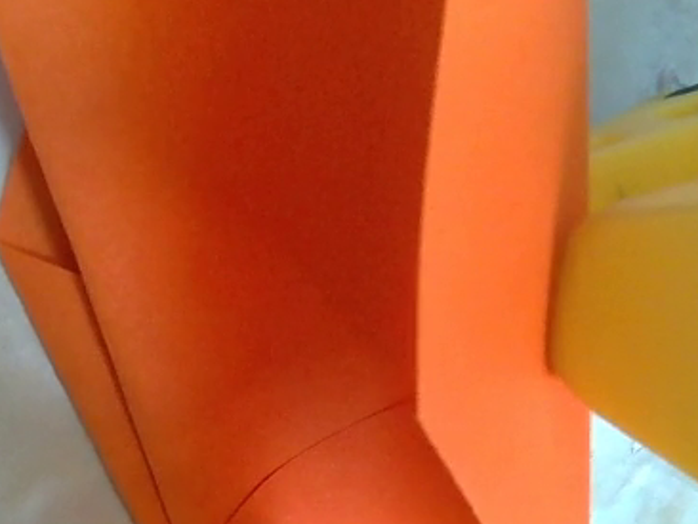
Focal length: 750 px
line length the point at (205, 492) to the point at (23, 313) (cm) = 3
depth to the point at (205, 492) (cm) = 8
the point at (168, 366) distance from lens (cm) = 7
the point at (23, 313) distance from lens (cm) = 6
